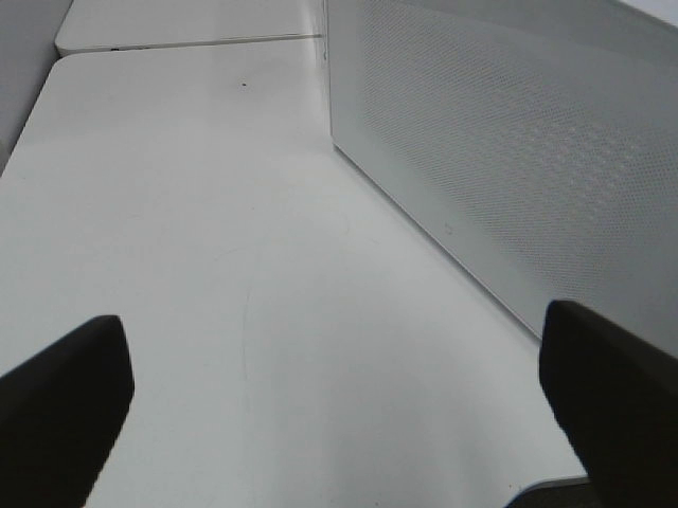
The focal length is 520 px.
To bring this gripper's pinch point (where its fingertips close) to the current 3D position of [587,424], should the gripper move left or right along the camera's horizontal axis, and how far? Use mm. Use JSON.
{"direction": "right", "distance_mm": 50}

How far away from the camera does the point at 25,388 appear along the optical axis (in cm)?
8.7

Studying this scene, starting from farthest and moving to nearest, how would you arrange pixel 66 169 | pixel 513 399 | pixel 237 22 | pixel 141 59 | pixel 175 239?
pixel 237 22 > pixel 141 59 > pixel 66 169 > pixel 175 239 > pixel 513 399

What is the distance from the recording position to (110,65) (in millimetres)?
668

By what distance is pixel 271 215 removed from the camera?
489 mm

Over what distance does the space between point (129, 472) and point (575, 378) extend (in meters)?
0.323

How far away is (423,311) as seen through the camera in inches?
16.36

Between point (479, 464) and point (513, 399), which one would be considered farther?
point (513, 399)

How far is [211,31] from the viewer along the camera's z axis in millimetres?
715

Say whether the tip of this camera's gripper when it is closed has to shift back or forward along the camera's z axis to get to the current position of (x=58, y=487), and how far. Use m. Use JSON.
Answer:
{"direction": "back", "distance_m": 0.028}

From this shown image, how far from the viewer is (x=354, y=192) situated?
1.663 ft

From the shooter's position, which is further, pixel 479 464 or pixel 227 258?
pixel 227 258

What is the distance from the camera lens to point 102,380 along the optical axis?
10.8cm

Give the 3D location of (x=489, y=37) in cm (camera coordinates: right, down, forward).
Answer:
(8.9, -11.3, 30.7)

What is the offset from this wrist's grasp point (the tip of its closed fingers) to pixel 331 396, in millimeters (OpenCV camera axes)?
(-4, 86, 251)

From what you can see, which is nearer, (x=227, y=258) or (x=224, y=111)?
(x=227, y=258)

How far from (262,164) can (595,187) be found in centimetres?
33.5

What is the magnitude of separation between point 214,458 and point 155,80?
1.533 ft

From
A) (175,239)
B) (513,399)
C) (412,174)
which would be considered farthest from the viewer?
(175,239)

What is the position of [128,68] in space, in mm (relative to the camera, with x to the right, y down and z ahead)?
(-262, -205, 663)

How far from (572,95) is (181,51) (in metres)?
0.549

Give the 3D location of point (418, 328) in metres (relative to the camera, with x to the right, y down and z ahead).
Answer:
(0.063, 0.076, 0.406)

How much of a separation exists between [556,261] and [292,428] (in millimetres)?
207

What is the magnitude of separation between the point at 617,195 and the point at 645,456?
0.221m

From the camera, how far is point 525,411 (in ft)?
1.187

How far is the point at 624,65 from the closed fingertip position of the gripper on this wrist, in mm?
211

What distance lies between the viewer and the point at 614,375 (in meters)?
0.095
